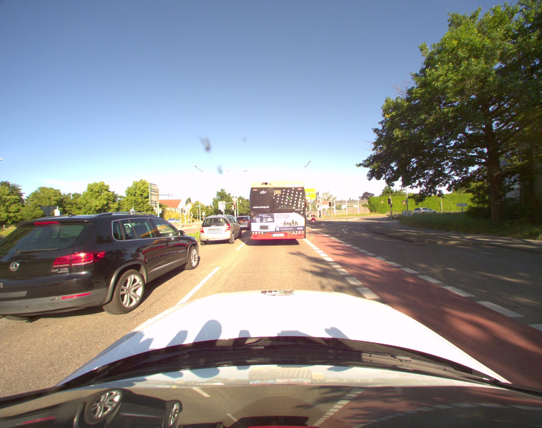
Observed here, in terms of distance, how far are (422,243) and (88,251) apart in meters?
11.8

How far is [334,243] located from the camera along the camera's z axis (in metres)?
9.99

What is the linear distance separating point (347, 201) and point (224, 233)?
60.5 meters

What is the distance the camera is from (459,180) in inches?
612

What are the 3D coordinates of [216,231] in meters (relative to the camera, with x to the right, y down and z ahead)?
(-3.08, 0.97, 10.71)

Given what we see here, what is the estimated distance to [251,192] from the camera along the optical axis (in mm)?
9268

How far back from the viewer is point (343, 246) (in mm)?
9106

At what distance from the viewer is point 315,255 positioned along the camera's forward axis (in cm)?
725

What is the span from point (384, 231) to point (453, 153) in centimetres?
597

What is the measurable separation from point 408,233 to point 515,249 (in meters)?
4.97

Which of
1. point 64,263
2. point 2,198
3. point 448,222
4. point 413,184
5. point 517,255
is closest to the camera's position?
point 64,263

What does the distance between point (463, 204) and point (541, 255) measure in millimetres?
34268

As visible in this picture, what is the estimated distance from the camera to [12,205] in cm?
5471

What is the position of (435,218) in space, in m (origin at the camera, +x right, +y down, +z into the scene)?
(13.91, 0.52, 17.53)

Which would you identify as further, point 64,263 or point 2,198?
point 2,198

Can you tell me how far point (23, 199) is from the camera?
200ft

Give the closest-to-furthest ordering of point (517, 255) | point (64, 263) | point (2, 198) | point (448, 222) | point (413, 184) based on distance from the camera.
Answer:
point (64, 263), point (517, 255), point (448, 222), point (413, 184), point (2, 198)

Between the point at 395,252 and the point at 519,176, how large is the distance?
15.6m

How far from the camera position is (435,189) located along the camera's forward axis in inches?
642

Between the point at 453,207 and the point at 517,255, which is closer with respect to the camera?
the point at 517,255

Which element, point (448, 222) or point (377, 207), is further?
point (377, 207)

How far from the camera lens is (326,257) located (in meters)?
7.01

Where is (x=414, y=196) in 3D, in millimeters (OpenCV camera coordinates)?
(11314, -1335, 16373)
